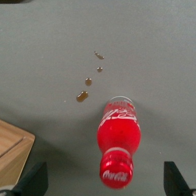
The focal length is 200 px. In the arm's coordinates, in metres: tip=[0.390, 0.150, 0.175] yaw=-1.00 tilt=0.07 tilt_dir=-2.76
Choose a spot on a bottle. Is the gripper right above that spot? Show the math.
Bottle: pixel (119, 138)
Where the gripper would land: (104, 160)
Error right in the image ≈ 0.013 m
Error up in the image ≈ 0.005 m
Image right, in the arm's axes = (cos(yaw), sin(yaw)) = (cos(-1.00), sin(-1.00)) = (0.540, -0.841)
Image up, in the arm's axes = (-sin(yaw), cos(yaw)) = (0.841, 0.540)
Move = error right * image right + error up * image up = 0.013 * (0.540, -0.841) + 0.005 * (0.841, 0.540) = (0.011, -0.008) m
Goal = tip + move = (0.390, 0.150) + (0.011, -0.008) = (0.401, 0.142) m
Length of the move = sqrt(0.011^2 + (-0.008)^2) = 0.014 m
Lined up (within 0.02 m)? 0.014 < 0.02, so yes
